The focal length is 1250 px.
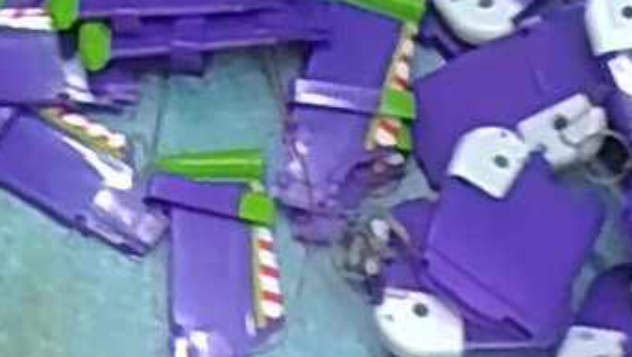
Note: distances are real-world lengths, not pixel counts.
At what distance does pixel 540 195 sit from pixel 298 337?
0.094 metres

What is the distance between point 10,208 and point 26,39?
0.062m

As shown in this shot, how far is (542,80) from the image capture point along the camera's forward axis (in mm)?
428

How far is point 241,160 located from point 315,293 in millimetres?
54

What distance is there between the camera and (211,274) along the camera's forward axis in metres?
0.435

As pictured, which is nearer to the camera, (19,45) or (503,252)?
(503,252)

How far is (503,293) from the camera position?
0.398m

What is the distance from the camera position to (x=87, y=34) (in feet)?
1.476

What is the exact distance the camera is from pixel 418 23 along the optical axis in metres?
0.456

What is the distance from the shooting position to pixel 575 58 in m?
0.431

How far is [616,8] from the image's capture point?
1.403ft

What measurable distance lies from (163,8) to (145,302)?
0.343 ft

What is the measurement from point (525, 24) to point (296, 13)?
0.082 m

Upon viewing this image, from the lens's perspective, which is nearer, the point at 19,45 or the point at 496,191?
the point at 496,191

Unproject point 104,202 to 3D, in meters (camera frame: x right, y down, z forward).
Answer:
(-0.075, 0.008, 0.444)

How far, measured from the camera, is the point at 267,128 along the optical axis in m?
0.468

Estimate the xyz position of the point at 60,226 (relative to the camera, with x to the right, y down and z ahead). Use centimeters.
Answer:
(-9.1, 1.7, 44.5)

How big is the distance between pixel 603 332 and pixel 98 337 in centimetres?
16.6

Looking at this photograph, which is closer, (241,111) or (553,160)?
(553,160)

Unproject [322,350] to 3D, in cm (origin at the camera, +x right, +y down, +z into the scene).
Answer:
(0.2, 5.7, 42.5)

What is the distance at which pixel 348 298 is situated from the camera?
0.431 m
